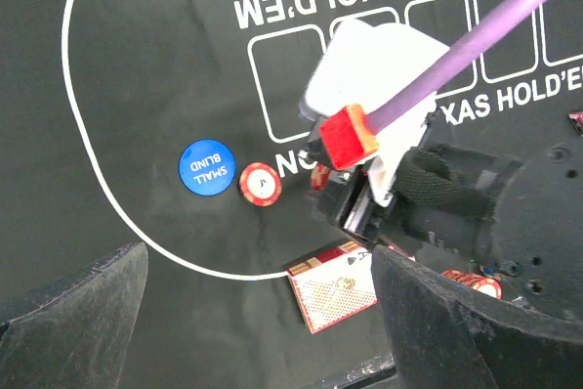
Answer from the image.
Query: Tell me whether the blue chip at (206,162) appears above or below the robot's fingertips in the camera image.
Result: above
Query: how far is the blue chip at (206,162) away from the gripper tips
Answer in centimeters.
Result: 20.2 centimeters
